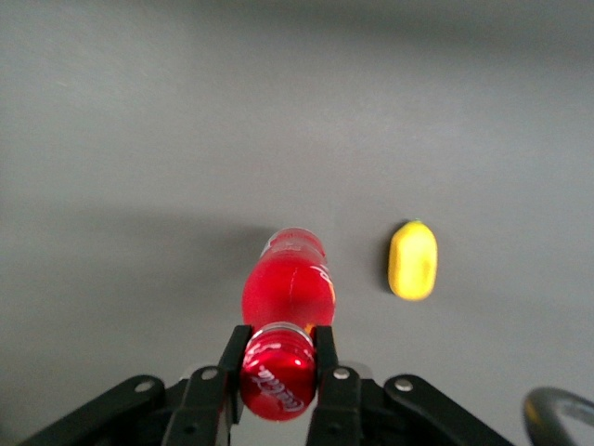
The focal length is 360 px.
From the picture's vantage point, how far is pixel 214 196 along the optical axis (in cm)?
41.1

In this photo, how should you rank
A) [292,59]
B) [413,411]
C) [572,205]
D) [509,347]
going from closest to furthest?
[413,411], [292,59], [572,205], [509,347]

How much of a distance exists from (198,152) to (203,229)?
0.088 m

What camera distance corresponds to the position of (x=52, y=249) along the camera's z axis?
0.424m

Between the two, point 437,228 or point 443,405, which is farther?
point 437,228

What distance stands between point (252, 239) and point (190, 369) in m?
0.190

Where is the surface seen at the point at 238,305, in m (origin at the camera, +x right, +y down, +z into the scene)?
(-0.076, 0.100, 0.437)

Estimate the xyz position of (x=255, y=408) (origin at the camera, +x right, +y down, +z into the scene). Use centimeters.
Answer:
(-1.5, 6.1, 11.8)

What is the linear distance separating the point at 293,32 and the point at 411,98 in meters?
0.145

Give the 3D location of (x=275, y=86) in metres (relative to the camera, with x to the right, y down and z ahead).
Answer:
(-0.028, -0.148, 0.388)

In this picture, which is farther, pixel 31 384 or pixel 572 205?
pixel 31 384

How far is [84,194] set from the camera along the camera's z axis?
0.411 meters

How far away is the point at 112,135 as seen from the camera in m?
0.398

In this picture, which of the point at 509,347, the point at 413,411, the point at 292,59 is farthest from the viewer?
the point at 509,347

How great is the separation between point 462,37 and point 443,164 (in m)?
0.135

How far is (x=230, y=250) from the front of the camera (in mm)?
423

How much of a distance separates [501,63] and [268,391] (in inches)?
16.45

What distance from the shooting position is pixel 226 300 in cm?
43.6

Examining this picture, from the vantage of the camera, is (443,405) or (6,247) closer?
(443,405)

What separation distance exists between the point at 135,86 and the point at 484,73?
1.247 feet

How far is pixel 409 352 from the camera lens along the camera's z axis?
450mm

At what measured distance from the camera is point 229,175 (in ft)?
1.333

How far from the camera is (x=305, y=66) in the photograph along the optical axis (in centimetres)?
38.4
